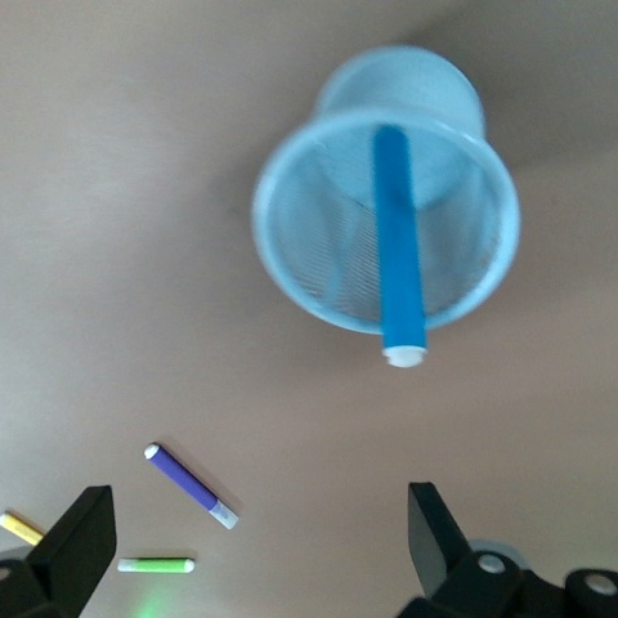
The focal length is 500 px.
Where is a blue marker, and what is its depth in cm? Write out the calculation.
Location: (398, 246)
Edges: (378, 248), (418, 245)
Size in the image = √((418 - 378)² + (248 - 245)²) = 40 px
Actual size ≈ 1.6 cm
Distance = focal length × actual size / size in the image = 500 × 1.6 / 40 = 20.0 cm
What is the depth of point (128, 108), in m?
0.277
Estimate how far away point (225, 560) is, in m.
0.619
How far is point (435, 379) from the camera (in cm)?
34.5
